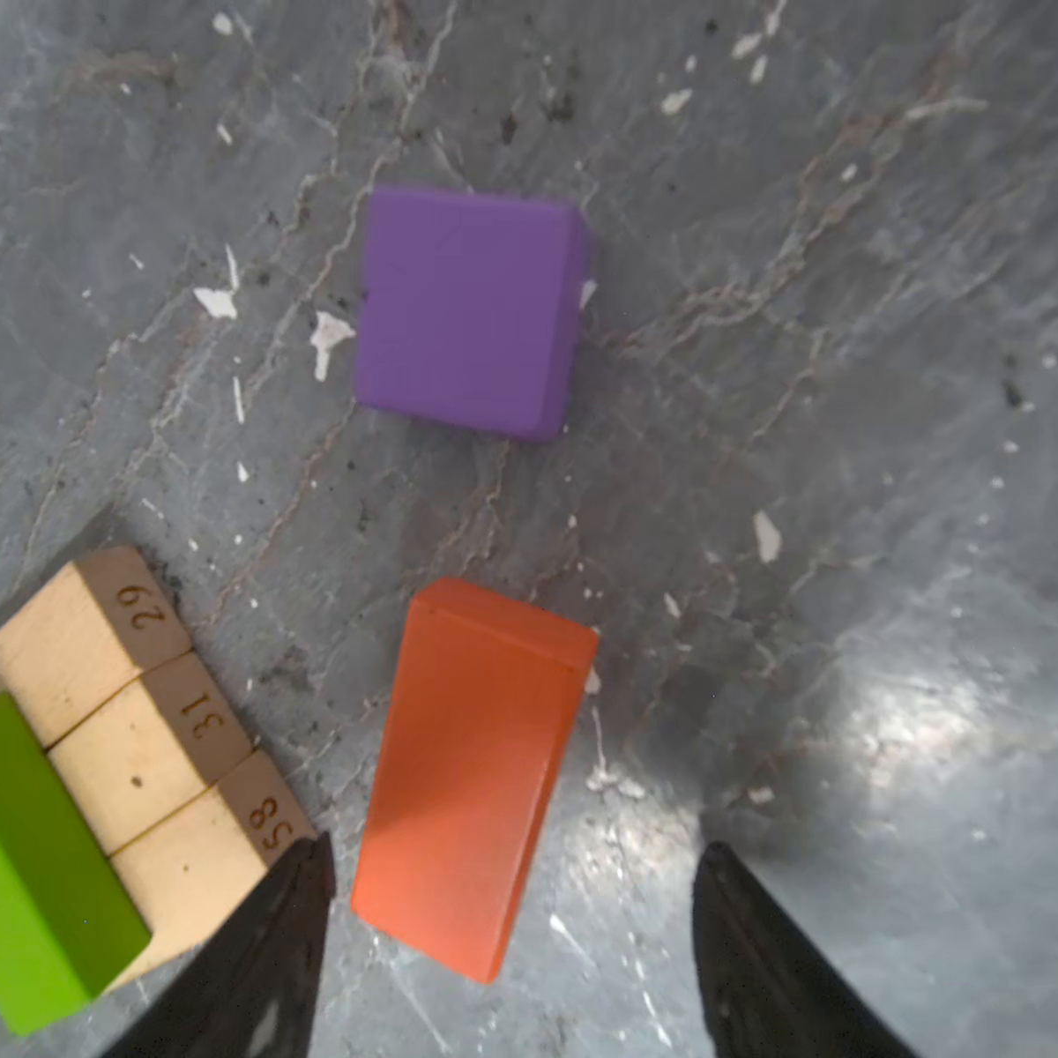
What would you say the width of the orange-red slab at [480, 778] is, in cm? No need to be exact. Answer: About 3 cm, judging by the image.
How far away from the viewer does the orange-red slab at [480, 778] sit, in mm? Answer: It's 96 mm away.
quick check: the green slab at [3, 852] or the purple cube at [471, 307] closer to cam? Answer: The purple cube, by the look of it.
